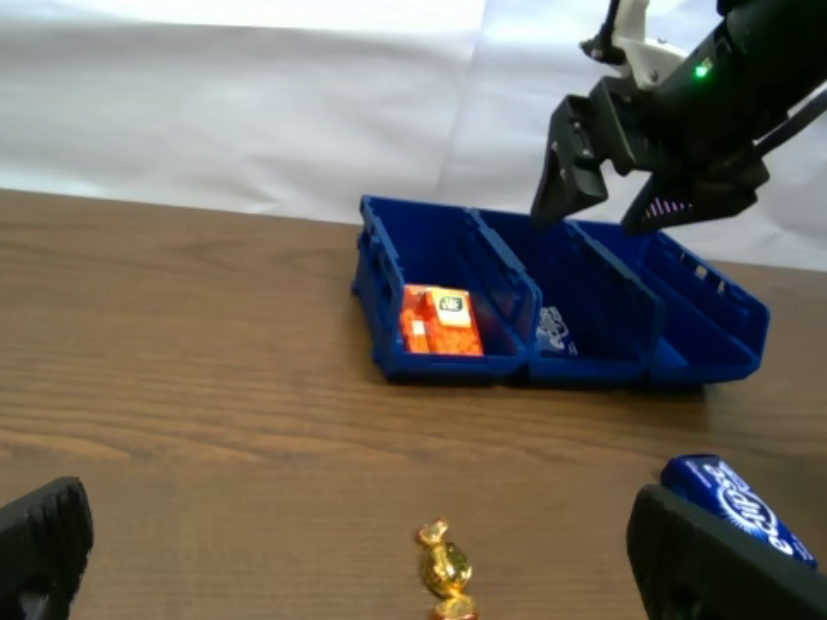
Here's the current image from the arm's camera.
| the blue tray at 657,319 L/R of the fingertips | right |
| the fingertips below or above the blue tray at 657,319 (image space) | below |
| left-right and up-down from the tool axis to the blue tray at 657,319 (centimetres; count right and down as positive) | (20.2, 10.9) |
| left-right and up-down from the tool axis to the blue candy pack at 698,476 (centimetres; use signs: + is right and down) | (19.7, 16.2) |
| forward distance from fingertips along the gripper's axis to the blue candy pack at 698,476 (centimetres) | 19.5 |
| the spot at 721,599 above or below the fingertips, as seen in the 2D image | below |
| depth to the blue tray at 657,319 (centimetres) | 39.8 |
